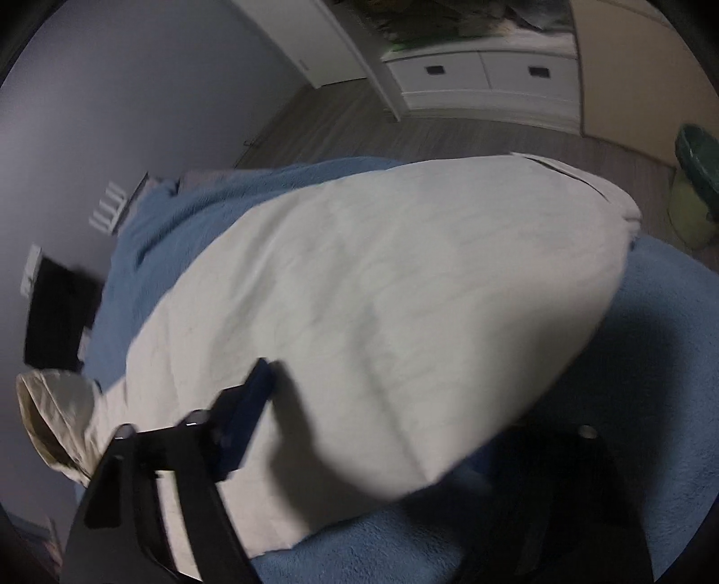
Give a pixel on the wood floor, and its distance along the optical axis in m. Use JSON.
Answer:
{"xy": [449, 135], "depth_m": 0.898}

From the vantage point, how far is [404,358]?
0.09m

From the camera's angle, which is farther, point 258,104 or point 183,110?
point 258,104

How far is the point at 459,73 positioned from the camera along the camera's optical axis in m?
0.74

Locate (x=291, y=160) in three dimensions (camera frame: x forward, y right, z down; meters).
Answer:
(1.375, -0.366, -0.731)

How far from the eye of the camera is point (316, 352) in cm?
10.1

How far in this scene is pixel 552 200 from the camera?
97 mm

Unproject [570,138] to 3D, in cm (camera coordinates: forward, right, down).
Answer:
(64.2, 74.6, -54.5)

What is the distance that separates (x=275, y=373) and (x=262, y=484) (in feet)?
0.17

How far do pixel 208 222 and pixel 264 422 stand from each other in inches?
7.68

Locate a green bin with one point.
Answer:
(696, 179)

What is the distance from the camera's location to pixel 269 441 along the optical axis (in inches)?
3.85

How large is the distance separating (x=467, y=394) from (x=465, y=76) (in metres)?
1.13

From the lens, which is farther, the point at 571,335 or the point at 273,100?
the point at 273,100

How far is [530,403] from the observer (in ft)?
0.22

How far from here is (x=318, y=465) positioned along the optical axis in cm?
8.4

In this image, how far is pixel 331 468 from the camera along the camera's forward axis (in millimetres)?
82

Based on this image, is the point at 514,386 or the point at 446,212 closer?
the point at 514,386

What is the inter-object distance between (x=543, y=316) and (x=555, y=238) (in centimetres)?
3.4
